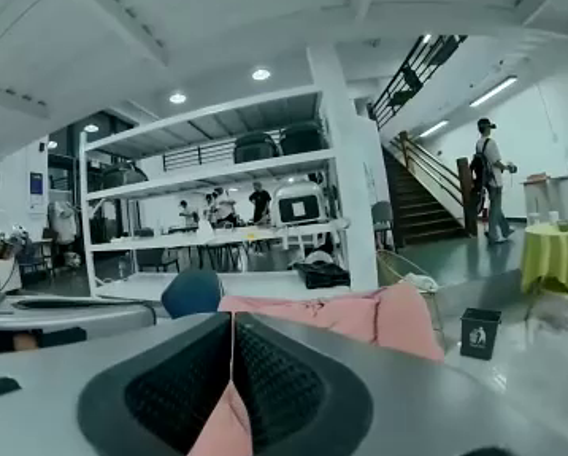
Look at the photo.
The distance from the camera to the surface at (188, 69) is 74 in.
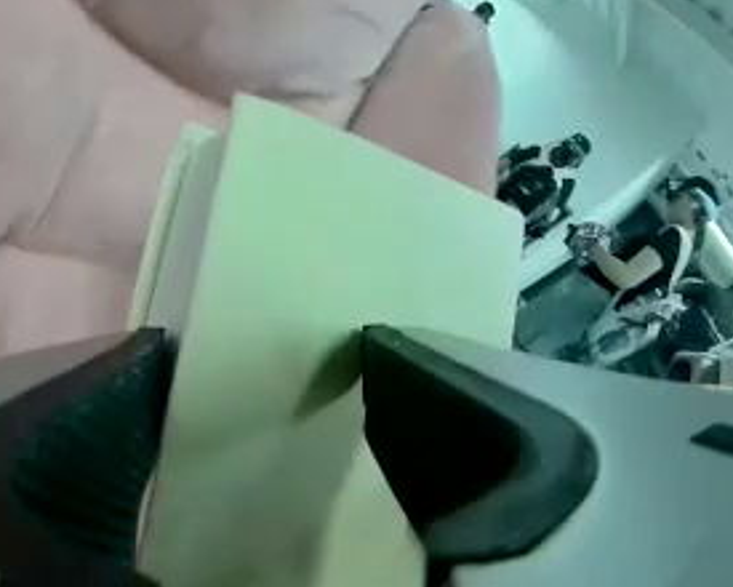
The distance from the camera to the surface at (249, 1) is 7 in.
